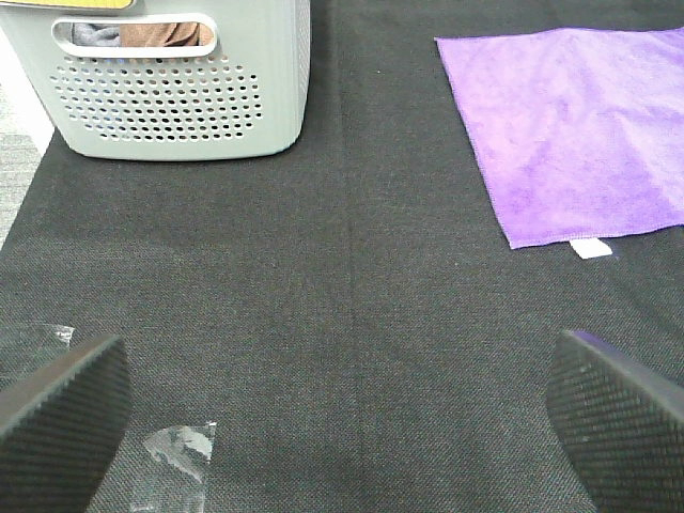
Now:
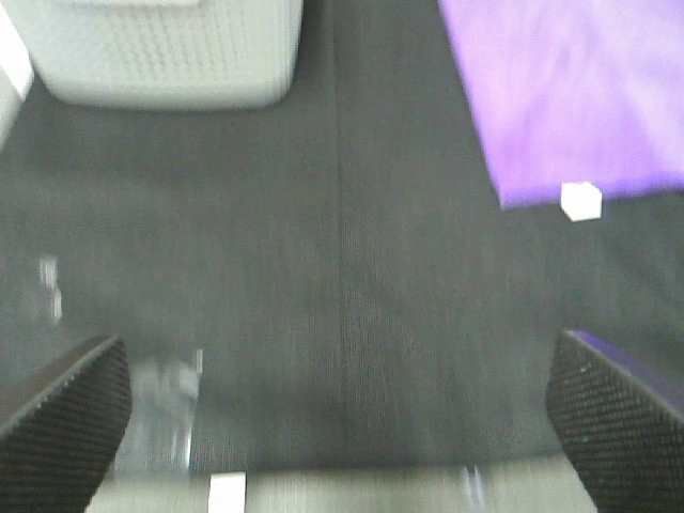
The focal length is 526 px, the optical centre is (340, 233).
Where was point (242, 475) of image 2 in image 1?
out of view
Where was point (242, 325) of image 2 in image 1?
[255, 385]
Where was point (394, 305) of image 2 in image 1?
[410, 362]
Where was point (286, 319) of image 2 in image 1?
[300, 377]
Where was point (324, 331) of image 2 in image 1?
[339, 389]
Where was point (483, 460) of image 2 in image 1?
out of view
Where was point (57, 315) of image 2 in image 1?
hidden
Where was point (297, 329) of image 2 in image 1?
[311, 388]
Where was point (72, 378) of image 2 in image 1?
on the gripper
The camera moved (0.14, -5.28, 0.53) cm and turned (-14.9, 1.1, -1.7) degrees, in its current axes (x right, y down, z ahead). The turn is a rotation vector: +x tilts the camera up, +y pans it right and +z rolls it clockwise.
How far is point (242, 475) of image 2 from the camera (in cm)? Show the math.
Match in image 1: out of view, so can't triangulate
Estimated depth ≈ 28.4 cm
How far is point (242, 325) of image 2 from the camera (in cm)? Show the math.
Match in image 1: (255, 385)
Lens distortion: small
With the camera's turn undone = (255, 385) rotated by (14.9, -1.1, 1.7) degrees = (246, 242)
Parallax in y = 242 - 325 = -83 px
Pixels from centre = 242 - 233 = 9 px
Depth = (focal length · move down - pixels from centre · move ahead) / parallax = (526 · (-5.28) - 9 · 0.53) / (-83) = (-2777.28 - 4.77) / (-83) = -2782.05 / (-83) = 33.5 cm
